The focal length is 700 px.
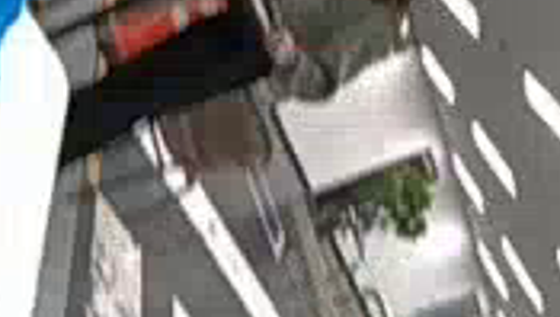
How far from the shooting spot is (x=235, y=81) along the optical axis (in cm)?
205.4

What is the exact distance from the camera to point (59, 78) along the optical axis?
85.0 cm

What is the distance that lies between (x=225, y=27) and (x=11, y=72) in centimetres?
146.6

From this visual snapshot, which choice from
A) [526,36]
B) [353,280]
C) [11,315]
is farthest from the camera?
[353,280]

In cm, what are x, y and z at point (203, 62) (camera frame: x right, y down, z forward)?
(-23.2, -28.8, 205.8)

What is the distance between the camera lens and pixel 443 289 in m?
8.189

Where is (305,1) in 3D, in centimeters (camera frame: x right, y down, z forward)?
(7.3, -46.9, 206.5)

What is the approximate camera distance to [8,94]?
0.693 m

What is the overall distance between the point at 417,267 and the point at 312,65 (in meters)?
6.611

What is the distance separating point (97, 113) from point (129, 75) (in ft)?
0.585

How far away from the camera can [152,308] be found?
3.046 m

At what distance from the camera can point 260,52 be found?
1.974m

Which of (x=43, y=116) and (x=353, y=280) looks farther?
(x=353, y=280)

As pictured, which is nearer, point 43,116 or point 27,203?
point 27,203

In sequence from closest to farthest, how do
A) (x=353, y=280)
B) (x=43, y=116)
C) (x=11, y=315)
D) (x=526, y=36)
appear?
(x=11, y=315), (x=43, y=116), (x=526, y=36), (x=353, y=280)

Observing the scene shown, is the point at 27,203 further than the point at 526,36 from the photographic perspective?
No

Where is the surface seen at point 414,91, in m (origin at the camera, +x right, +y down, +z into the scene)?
(1.573, -0.805, 8.351)

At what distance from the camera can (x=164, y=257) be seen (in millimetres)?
3474

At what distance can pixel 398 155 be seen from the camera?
27.491ft

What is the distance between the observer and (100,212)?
2.869 m

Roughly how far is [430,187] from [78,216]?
6.214 m

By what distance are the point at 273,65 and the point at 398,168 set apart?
6.536 metres

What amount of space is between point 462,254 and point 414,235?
0.578 metres
